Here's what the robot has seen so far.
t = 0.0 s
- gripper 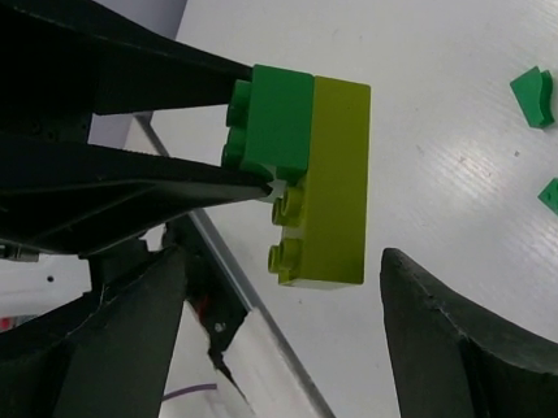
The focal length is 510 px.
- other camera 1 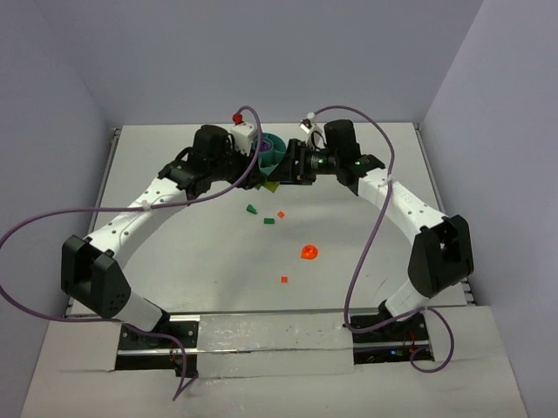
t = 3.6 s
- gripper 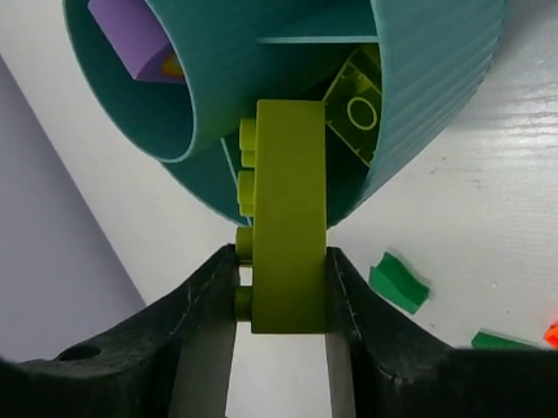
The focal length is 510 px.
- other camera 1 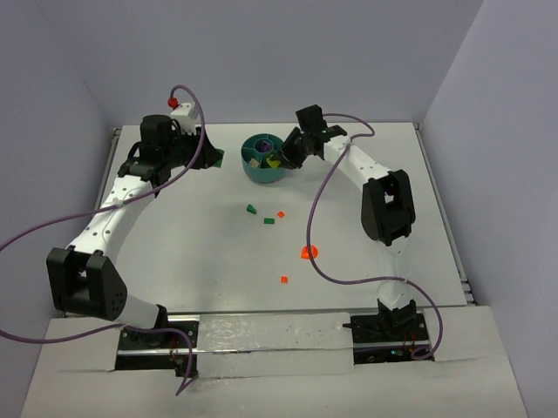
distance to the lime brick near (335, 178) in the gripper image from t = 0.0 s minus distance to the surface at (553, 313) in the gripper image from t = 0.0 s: -15.1 cm.
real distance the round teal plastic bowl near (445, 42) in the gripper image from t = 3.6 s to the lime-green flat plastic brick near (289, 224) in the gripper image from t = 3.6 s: 6.3 cm.
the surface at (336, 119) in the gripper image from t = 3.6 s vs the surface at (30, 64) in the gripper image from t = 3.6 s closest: The surface at (336, 119) in the gripper image from t = 3.6 s.
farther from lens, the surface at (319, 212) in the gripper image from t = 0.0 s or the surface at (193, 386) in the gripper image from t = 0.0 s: The surface at (193, 386) in the gripper image from t = 0.0 s.
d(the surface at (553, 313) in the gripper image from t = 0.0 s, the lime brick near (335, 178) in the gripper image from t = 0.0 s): 22.5 cm.
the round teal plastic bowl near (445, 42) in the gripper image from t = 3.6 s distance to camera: 13.0 cm.
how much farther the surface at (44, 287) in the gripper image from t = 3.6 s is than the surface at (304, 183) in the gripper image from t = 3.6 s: 54.4 cm.
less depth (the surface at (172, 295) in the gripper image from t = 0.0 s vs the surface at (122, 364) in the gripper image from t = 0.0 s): The surface at (122, 364) in the gripper image from t = 0.0 s.
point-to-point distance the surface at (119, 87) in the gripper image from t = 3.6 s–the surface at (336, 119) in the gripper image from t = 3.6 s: 7.6 cm.
